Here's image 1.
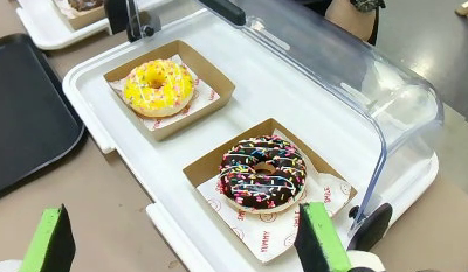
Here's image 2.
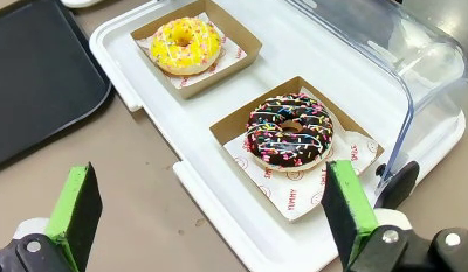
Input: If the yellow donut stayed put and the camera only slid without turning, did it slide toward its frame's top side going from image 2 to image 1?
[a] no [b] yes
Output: b
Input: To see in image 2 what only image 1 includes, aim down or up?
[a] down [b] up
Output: b
